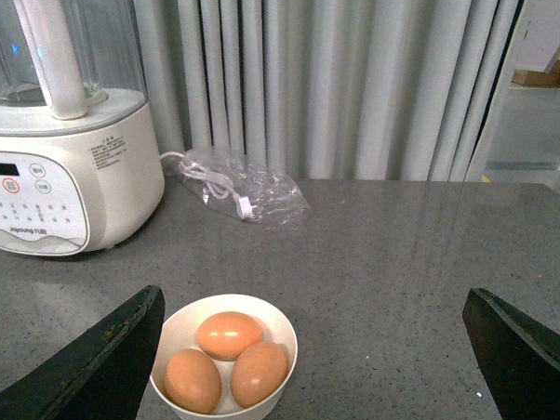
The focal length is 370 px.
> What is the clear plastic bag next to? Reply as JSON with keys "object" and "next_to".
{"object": "clear plastic bag", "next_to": "white appliance with a control panel"}
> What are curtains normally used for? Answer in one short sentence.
They are used to cover windows for privacy and to block light.
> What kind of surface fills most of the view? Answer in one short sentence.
It is a flat, dark grey tabletop.
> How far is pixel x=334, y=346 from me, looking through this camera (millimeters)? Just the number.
352
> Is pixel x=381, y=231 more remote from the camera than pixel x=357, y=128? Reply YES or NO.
NO
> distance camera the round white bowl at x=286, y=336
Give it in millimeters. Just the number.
315
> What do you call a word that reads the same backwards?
A palindrome
